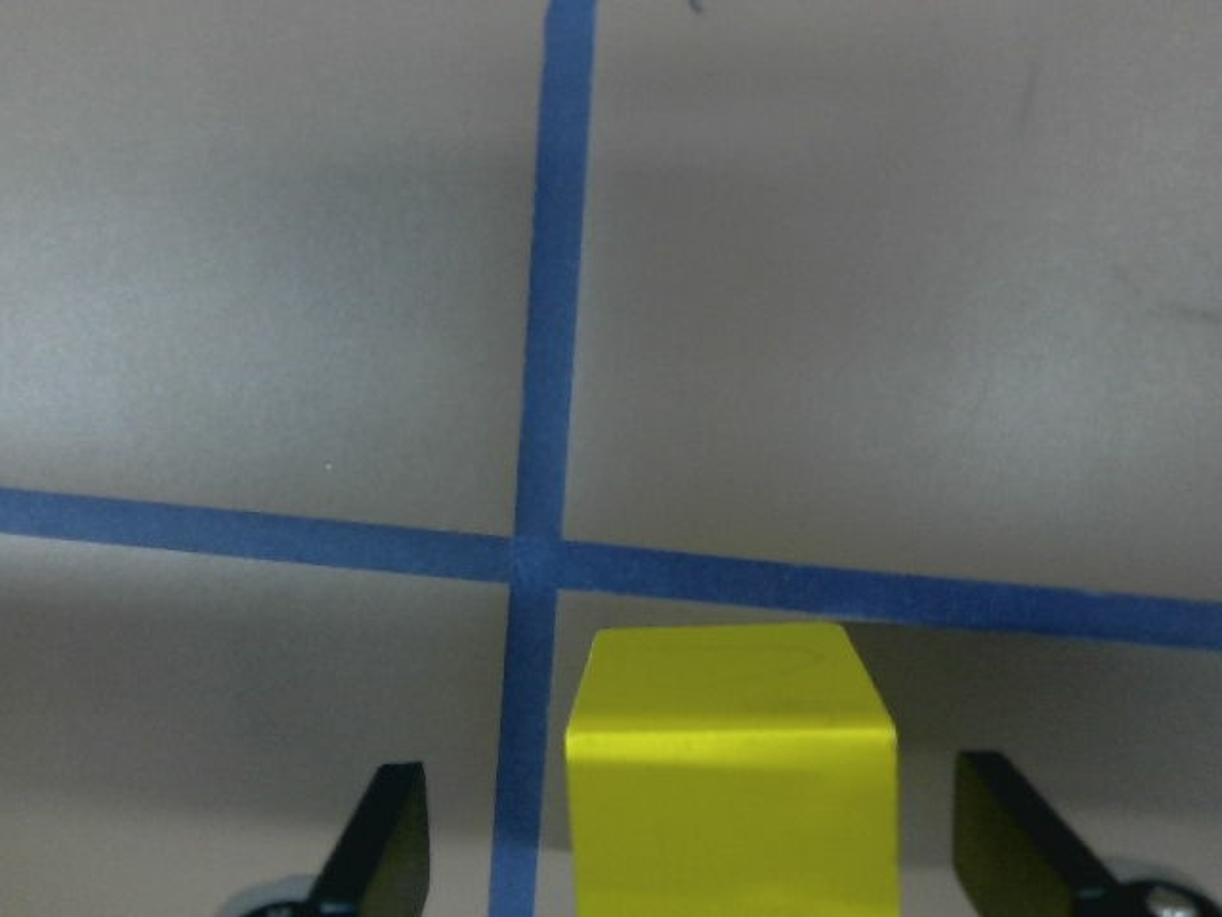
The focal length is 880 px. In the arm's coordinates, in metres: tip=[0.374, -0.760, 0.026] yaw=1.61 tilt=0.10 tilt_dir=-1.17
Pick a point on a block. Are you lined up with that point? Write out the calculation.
Block: at (732, 749)
Spot straight below the gripper: (684, 778)
Error right in the picture ~ 0.007 m
Error up in the picture ~ 0.022 m
Picture right, in the arm's axes = (cos(yaw), sin(yaw)) = (cos(1.61), sin(1.61)) = (-0.039, 0.999)
Picture up, in the arm's axes = (-sin(yaw), cos(yaw)) = (-0.999, -0.039)
Move = error right * picture right + error up * picture up = 0.007 * (-0.039, 0.999) + 0.022 * (-0.999, -0.039) = (-0.022, 0.006) m
New position = tip + move = (0.374, -0.760) + (-0.022, 0.006) = (0.352, -0.754) m
Distance to move = sqrt((-0.022)**2 + 0.006**2) = 0.023 m
Lined up (within 0.02 m)? 0.023 >= 0.02, so no
